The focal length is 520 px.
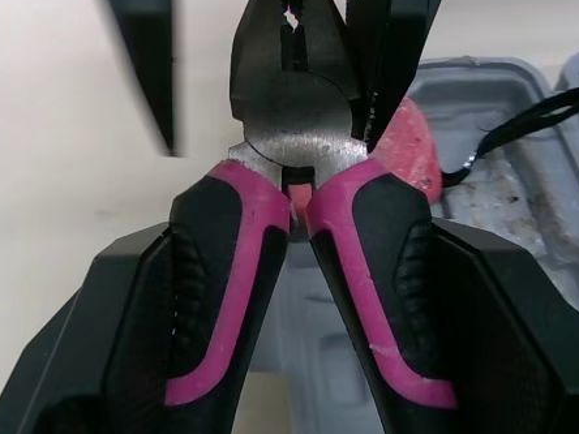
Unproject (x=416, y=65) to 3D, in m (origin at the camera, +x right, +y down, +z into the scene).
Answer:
(0.026, -0.031, 0.105)

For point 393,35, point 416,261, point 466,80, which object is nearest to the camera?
point 416,261

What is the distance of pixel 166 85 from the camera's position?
97 mm

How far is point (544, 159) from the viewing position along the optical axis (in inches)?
8.73

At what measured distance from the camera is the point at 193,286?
0.250ft

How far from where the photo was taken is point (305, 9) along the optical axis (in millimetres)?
104

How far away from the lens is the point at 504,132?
0.698ft

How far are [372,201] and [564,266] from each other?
0.150 m

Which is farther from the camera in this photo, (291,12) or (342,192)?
(291,12)

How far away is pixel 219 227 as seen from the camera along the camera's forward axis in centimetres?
8.1

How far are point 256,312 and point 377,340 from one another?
0.018 m

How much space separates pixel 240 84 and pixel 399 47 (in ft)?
0.107

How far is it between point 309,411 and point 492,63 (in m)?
0.173

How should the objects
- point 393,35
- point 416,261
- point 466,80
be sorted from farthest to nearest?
point 466,80 > point 393,35 > point 416,261

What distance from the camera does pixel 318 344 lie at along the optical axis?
0.608ft

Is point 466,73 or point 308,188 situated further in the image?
point 466,73

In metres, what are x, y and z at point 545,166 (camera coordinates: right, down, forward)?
(0.108, -0.022, 0.220)

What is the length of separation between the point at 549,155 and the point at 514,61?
0.048 metres

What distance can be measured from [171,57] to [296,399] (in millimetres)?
125

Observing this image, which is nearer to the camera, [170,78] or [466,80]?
[170,78]

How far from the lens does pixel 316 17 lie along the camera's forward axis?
0.104m

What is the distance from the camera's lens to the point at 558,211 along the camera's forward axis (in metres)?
0.208

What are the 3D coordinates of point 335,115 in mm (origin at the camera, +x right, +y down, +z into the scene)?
(9, -21, 104)
